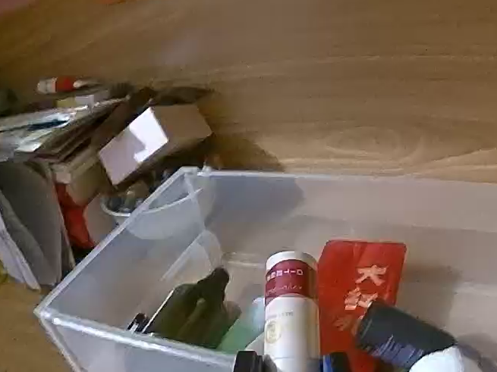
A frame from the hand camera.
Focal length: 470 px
### Pushing the dark cylindrical bottle seen at (401, 337) leftward: does that bring it nearer the image centre?
A: no
B: yes
B: yes

### Looking at a transparency of this image from the side where it reads correctly, is the red flat packet seen at (363, 288) to the right or left?
A: left
B: right
B: right

